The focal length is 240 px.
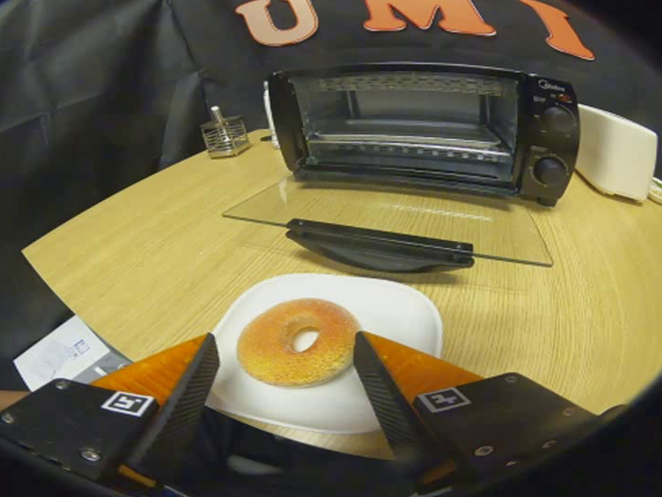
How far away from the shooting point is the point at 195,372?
0.088 meters

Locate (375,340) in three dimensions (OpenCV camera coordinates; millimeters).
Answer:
(28, 53, 132)

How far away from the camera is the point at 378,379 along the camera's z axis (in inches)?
4.08

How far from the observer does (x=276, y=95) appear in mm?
289

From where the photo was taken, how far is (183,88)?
0.624 meters

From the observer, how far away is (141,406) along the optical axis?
48 millimetres

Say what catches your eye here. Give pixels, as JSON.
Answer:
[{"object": "round wooden table", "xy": [148, 253]}, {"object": "sugared ring doughnut", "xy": [297, 341]}, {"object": "white plate", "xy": [401, 313]}, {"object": "black toaster oven", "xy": [424, 128]}, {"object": "small metal holder", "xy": [225, 136]}, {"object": "white appliance", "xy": [618, 151]}]

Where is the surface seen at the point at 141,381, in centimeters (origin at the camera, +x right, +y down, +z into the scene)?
(-8.0, 5.9, 6.7)

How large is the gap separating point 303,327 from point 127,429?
140 mm

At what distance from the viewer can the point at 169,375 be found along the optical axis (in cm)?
7.9

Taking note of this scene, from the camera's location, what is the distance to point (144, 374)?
0.072 meters

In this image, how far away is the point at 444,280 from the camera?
0.709 ft
